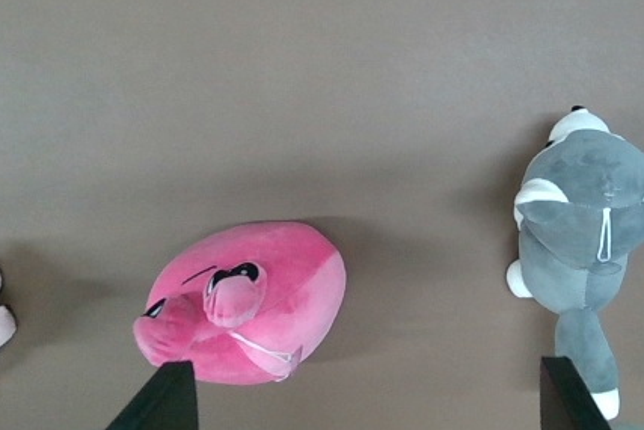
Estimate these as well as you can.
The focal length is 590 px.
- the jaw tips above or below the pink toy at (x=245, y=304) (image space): below
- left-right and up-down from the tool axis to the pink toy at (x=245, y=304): 11 cm to the left and 8 cm down
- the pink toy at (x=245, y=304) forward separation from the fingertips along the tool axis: 27 cm
